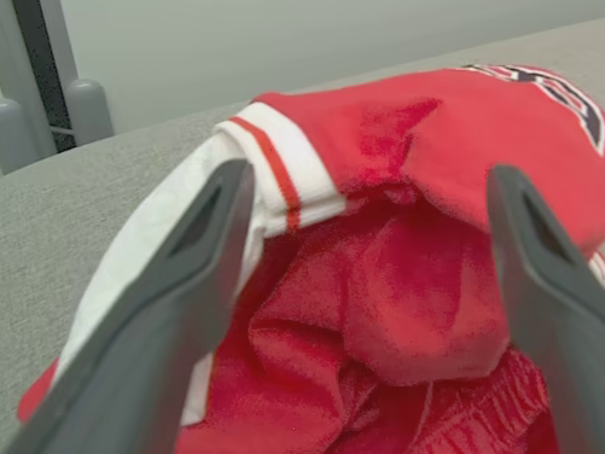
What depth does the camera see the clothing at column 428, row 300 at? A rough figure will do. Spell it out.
fourteen centimetres
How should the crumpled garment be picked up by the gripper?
Pinch a raised fold of the material firmly between the fingers and lift slowly so that it does not slip or snag.
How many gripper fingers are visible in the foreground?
Two gripper fingers.
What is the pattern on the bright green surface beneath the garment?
The surface is grey, not bright green.
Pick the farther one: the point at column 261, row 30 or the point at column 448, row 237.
the point at column 261, row 30
